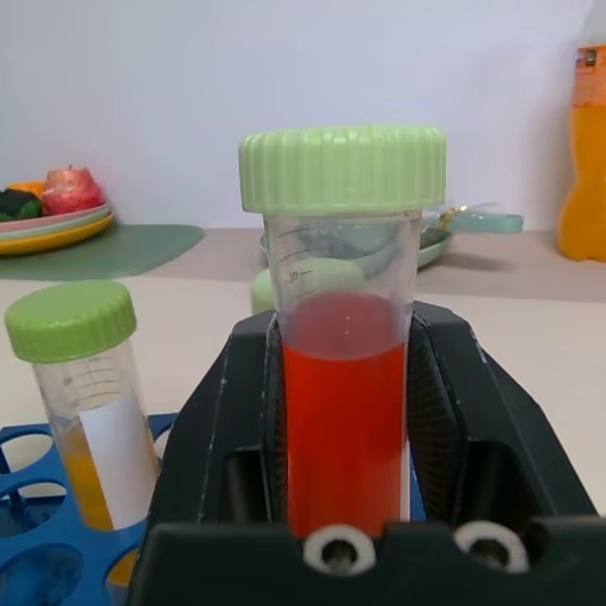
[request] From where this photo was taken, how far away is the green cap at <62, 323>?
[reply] ~138 millimeters
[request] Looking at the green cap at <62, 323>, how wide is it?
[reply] ~33 millimeters
